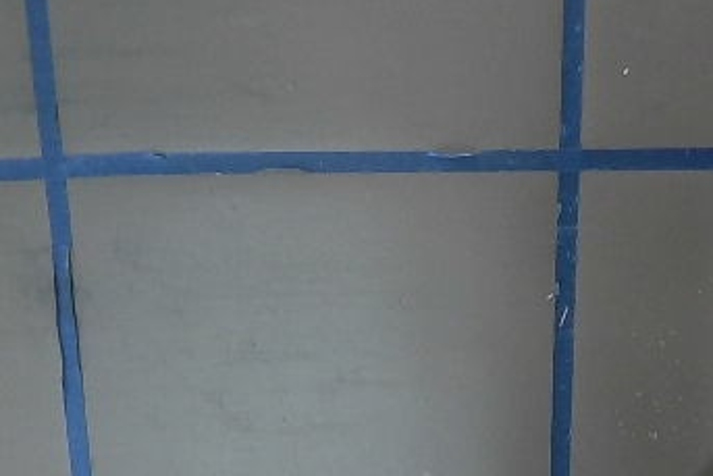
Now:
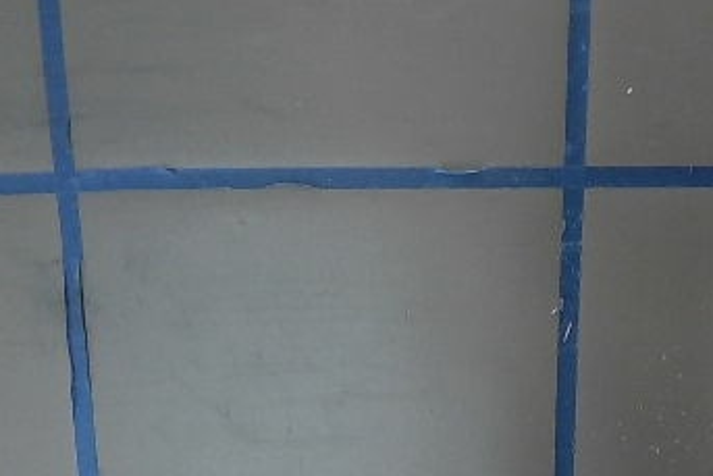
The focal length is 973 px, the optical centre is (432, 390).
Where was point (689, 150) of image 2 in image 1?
[686, 132]
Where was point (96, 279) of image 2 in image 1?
[86, 266]
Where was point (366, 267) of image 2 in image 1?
[360, 252]
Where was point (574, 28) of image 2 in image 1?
[569, 7]
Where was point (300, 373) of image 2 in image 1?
[293, 360]
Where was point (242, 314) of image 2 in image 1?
[234, 301]
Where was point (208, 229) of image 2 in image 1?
[199, 215]
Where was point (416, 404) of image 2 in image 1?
[411, 391]
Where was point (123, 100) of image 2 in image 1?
[111, 84]
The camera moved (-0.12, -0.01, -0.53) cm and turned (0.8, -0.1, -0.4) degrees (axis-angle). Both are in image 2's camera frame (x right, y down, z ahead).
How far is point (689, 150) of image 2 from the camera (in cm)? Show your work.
In image 1: (686, 132)
Lens distortion: small
Without the rotation = (686, 132) rotated by (-0.8, 0.1, 0.4) degrees = (689, 148)
Shift in y = 148 - 150 = -2 px, too small to triangulate
Depth by eye: about 44.7 cm
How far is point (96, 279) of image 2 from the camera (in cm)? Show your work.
In image 1: (86, 266)
Lens distortion: small
Without the rotation = (86, 266) rotated by (-0.8, 0.1, 0.4) degrees = (89, 277)
Shift in x = 89 - 96 = -7 px, too small to triangulate
Depth by eye: about 46.4 cm
